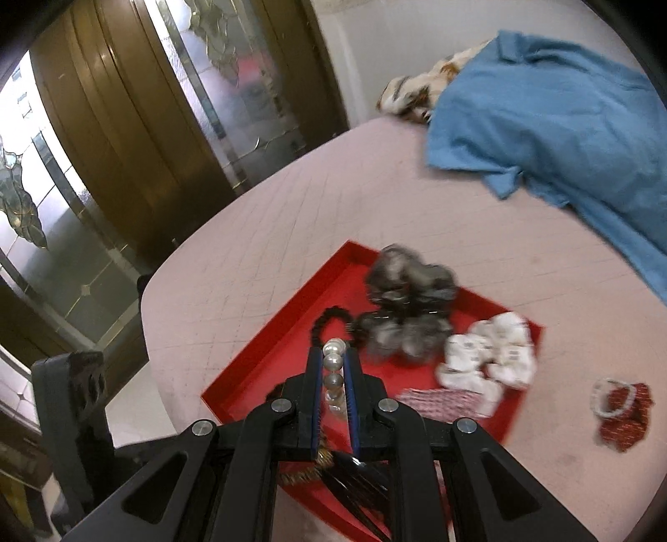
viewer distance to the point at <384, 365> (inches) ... 8.9
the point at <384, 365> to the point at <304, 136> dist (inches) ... 38.8
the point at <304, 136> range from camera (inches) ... 35.9
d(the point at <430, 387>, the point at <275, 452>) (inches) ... 7.0
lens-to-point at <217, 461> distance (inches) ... 2.4
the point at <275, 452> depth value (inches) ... 2.5
